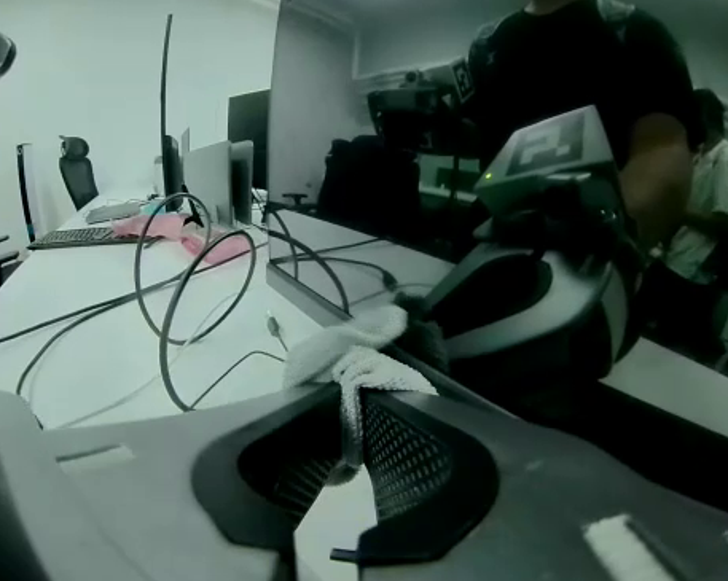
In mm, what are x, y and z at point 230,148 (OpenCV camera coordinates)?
(-361, -377, 526)

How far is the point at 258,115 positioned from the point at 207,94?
213.1cm

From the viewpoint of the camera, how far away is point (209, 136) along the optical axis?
1.97 metres

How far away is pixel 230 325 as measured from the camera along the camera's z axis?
28.4 centimetres

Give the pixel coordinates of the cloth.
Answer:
[348,360]

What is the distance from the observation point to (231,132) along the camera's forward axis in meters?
0.78

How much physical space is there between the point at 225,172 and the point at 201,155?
32.2 cm

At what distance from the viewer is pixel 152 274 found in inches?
14.10

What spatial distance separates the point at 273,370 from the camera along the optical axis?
0.780 ft

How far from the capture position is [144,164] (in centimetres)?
163.4

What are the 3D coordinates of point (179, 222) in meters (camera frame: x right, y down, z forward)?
(-0.529, -0.187, 0.562)

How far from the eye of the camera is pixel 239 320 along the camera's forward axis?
0.968 ft

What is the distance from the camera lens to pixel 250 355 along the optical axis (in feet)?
0.82

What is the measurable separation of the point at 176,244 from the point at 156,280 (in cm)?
20.0
